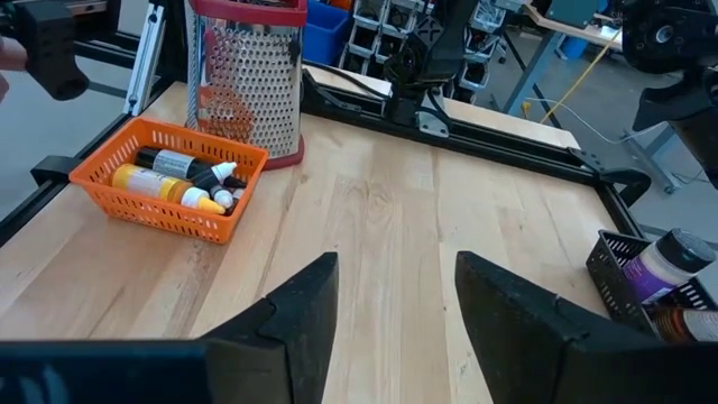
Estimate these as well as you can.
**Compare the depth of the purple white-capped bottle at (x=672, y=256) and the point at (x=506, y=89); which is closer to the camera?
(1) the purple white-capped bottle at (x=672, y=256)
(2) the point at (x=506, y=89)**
1

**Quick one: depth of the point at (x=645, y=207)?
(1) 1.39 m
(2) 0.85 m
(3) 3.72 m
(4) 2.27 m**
4

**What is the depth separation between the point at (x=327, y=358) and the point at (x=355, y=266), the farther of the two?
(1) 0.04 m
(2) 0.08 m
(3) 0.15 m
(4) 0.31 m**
4

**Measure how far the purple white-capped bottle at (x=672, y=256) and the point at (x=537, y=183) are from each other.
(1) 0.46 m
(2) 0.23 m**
2

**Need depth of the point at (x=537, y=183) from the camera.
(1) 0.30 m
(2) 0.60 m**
2

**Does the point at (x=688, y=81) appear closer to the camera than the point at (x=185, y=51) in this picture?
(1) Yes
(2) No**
1

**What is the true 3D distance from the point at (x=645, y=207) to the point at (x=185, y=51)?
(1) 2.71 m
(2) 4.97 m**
1

